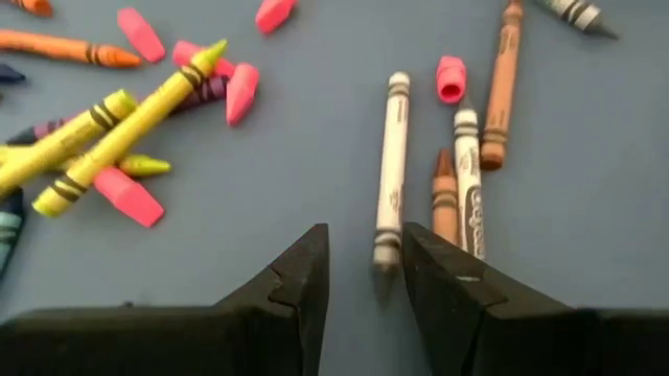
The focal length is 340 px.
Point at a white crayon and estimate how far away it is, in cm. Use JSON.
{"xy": [392, 157], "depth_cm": 12.4}
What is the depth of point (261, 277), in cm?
7.0
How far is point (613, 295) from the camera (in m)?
0.11
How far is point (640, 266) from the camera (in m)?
0.11
